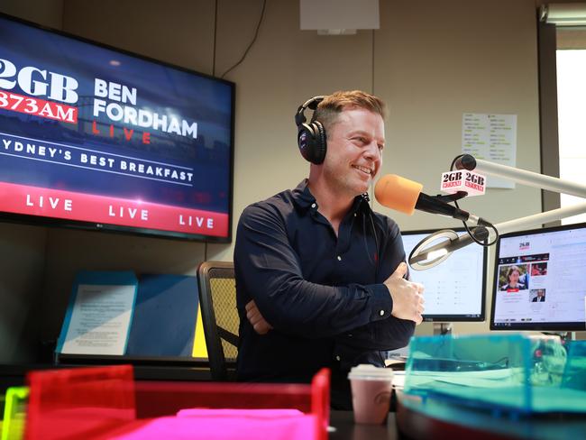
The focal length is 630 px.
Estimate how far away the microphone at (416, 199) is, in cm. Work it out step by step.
Opposite edges: (374, 196), (492, 224)
Actual span across the view ≈ 24.1 cm
Apparent span = √((492 - 374)² + (224 - 196)²) = 121 px
Depth = focal length · actual span / apparent span = 630 · 24.1 / 121 = 125.5 cm
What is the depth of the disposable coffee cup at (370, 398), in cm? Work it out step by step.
Opposite edges: (370, 364), (370, 425)
Actual span across the view ≈ 8.2 cm
Apparent span = 425 - 364 = 61 px
Depth = focal length · actual span / apparent span = 630 · 8.2 / 61 = 84.7 cm
